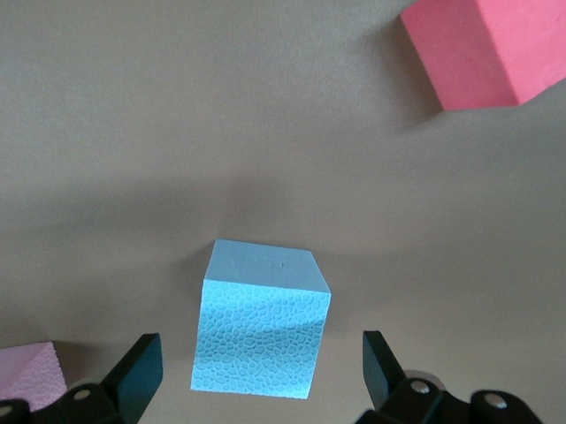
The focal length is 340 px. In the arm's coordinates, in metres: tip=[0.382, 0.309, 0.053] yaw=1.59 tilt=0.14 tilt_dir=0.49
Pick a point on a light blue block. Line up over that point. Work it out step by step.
Light blue block: at (261, 330)
Going straight down, the gripper lands at: (262, 337)
Gap right in the image ~ -0.001 m
Gap up in the image ~ 0.006 m
Image right, in the arm's axes = (cos(yaw), sin(yaw)) = (cos(1.59), sin(1.59)) = (-0.019, 1.000)
Image up, in the arm's axes = (-sin(yaw), cos(yaw)) = (-1.000, -0.019)
Move = gap right * image right + gap up * image up = -0.001 * (-0.019, 1.000) + 0.006 * (-1.000, -0.019) = (-0.006, -0.001) m
New position = tip + move = (0.382, 0.309) + (-0.006, -0.001) = (0.376, 0.308) m
Distance to move = sqrt((-0.006)**2 + (-0.001)**2) = 0.006 m
Already lined up (within 0.02 m)? 0.006 < 0.02, so yes
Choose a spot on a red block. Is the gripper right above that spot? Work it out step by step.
Red block: at (486, 49)
Going straight down, the gripper lands at: (262, 337)
Gap right in the image ~ 0.099 m
Gap up in the image ~ 0.129 m
Image right, in the arm's axes = (cos(yaw), sin(yaw)) = (cos(1.59), sin(1.59)) = (-0.019, 1.000)
Image up, in the arm's axes = (-sin(yaw), cos(yaw)) = (-1.000, -0.019)
Move = gap right * image right + gap up * image up = 0.099 * (-0.019, 1.000) + 0.129 * (-1.000, -0.019) = (-0.131, 0.097) m
New position = tip + move = (0.382, 0.309) + (-0.131, 0.097) = (0.251, 0.406) m
Distance to move = sqrt((-0.131)**2 + 0.097**2) = 0.163 m
Lined up (within 0.02 m)? 0.163 >= 0.02, so no
